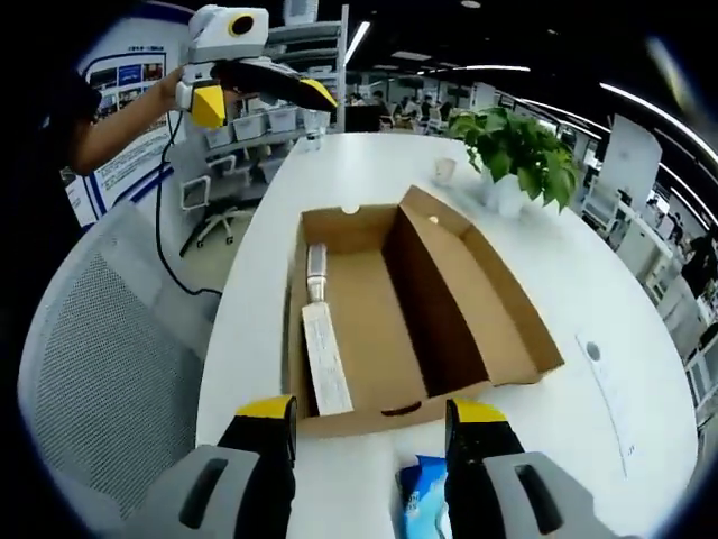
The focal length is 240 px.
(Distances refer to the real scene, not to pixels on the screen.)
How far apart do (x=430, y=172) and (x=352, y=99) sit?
550.6 cm

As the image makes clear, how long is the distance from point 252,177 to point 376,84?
451.3 cm

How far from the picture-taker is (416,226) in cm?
31.6

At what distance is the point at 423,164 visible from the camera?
0.832m

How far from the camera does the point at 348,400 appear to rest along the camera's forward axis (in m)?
0.175

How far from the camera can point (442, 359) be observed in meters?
0.241

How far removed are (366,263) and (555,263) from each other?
443 millimetres

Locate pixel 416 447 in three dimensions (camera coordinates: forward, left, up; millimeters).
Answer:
(199, -48, -161)

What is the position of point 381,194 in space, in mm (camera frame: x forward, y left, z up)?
(586, -32, 245)

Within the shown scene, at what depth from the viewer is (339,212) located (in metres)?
0.343

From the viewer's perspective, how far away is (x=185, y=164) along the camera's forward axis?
132.6 centimetres

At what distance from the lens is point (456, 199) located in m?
0.603

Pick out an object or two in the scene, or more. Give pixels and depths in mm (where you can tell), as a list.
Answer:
- shoe box (415,309): 307 mm
- blue wipes pack (426,500)
- white paper strip (325,359): 198 mm
- potted plant (516,152): 397 mm
- small tube (315,270): 327 mm

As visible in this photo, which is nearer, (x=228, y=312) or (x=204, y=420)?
(x=204, y=420)

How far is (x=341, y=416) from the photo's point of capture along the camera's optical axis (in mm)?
143

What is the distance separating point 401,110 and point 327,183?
5382 millimetres

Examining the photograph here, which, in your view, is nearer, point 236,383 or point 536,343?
point 236,383

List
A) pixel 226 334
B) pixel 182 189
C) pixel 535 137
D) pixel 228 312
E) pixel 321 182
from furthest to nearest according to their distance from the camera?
pixel 182 189, pixel 321 182, pixel 535 137, pixel 228 312, pixel 226 334
